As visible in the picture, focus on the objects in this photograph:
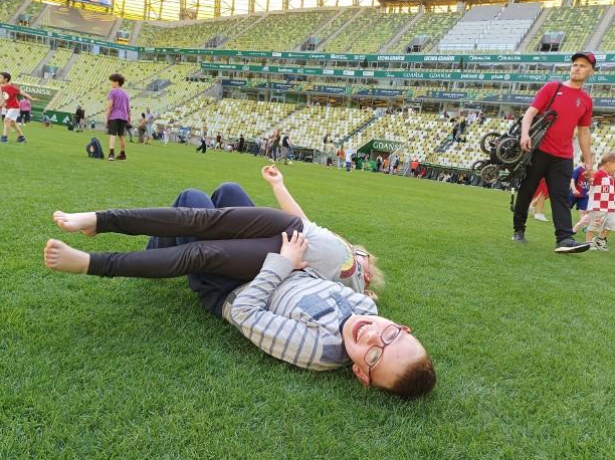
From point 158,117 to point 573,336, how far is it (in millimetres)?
38862

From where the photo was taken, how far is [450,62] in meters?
32.2

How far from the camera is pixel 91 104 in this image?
3717 cm

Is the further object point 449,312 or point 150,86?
point 150,86

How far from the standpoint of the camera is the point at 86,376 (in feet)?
5.10

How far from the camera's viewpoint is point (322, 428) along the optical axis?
147 cm

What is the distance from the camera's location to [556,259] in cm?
482

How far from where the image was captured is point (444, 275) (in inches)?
141

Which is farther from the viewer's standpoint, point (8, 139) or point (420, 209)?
point (8, 139)

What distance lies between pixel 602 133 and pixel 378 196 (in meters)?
22.8

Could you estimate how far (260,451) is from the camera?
52.6 inches

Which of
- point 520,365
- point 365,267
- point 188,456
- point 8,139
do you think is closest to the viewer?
point 188,456

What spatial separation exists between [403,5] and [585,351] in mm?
48928

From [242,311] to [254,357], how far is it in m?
0.22

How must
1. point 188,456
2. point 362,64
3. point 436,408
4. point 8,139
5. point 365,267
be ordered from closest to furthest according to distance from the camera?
point 188,456
point 436,408
point 365,267
point 8,139
point 362,64

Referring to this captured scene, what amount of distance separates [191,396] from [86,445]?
1.23 ft

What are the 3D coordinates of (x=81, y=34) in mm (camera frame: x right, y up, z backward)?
(-25881, 22424, -48164)

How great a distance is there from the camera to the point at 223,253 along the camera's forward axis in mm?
2019

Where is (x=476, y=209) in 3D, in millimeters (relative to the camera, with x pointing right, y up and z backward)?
(3835, 467, -9627)

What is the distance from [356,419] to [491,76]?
3248 cm

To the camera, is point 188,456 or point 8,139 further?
point 8,139

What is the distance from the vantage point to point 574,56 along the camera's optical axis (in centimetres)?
470

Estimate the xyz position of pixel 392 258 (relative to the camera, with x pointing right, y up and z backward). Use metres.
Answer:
(0.79, -0.27, -3.93)
